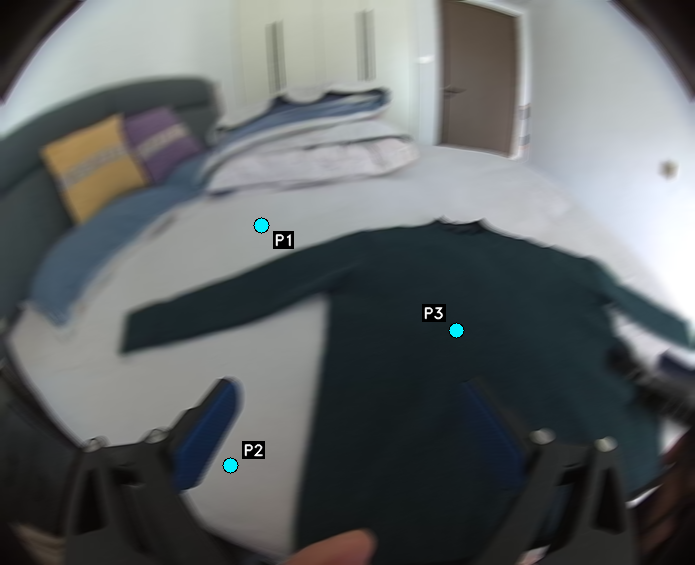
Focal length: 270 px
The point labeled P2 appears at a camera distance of 7 inches.
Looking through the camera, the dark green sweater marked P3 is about 11 inches away.
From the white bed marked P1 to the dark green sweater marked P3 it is 17 inches.
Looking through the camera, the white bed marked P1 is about 21 inches away.
